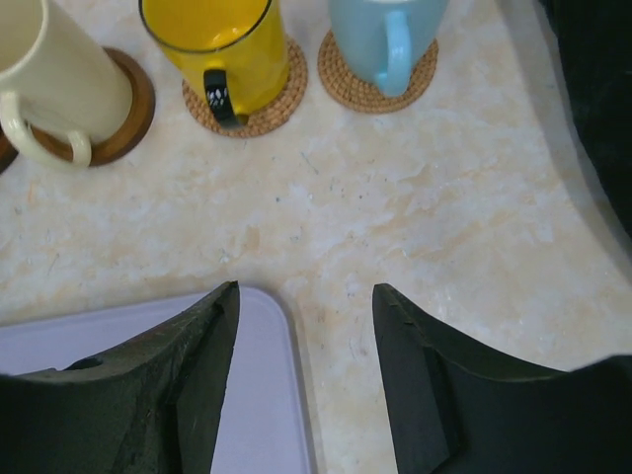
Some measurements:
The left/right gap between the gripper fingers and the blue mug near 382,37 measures 0.045 m right.
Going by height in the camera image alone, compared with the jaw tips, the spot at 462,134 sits higher.
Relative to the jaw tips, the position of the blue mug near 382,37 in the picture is higher.
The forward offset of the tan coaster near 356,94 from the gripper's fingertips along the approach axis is 0.212 m.
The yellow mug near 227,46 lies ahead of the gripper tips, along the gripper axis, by 0.159 m.
